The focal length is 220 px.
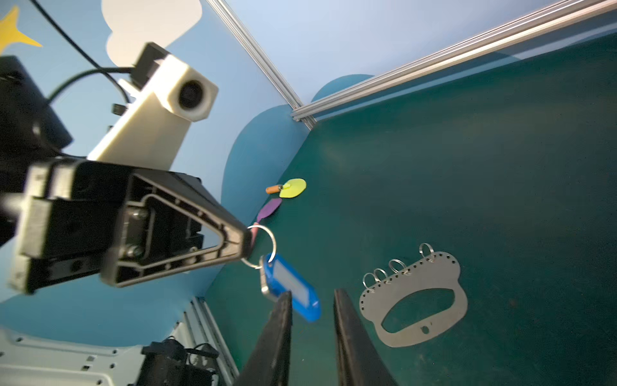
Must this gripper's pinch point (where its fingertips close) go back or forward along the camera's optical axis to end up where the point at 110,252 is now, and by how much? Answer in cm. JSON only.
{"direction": "forward", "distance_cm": 3.1}

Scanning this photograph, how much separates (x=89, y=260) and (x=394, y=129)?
55.9cm

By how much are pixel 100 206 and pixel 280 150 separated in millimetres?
744

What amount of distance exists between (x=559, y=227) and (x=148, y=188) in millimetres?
398

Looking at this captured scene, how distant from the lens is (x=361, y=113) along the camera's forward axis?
0.707 meters

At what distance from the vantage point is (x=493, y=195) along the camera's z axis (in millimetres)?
307

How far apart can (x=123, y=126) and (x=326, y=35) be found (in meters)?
0.613

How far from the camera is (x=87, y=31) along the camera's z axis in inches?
20.92

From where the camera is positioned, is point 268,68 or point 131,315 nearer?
point 131,315

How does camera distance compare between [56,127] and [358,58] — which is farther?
[358,58]

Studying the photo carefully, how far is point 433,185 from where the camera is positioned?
0.377 meters

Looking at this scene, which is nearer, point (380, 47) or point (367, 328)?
point (367, 328)

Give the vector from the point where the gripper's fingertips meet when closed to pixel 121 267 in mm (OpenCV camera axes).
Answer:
(-108, -1, 30)

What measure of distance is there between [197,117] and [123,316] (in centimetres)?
71.6

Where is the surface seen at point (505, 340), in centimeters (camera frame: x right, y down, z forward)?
(19.6, 15.6, 21.9)

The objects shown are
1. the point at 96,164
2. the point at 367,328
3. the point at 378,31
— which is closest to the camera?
the point at 96,164

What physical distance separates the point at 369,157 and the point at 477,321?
1.186 ft

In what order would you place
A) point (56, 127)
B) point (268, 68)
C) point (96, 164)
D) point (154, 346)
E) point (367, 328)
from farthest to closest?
1. point (268, 68)
2. point (154, 346)
3. point (367, 328)
4. point (56, 127)
5. point (96, 164)

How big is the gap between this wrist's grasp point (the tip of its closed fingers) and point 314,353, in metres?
0.315

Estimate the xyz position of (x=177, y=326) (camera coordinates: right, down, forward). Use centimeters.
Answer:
(-39.4, 41.7, 64.1)

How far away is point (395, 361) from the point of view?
0.871 ft

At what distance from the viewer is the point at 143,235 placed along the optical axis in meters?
0.130

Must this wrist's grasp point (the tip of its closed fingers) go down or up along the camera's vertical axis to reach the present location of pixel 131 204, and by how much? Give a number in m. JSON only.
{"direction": "up", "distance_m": 0.035}

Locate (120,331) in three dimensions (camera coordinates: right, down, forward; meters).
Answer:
(-0.508, 0.391, 0.579)

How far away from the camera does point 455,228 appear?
0.313 metres

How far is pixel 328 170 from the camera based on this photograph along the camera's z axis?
630 mm

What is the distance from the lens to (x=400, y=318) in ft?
0.949
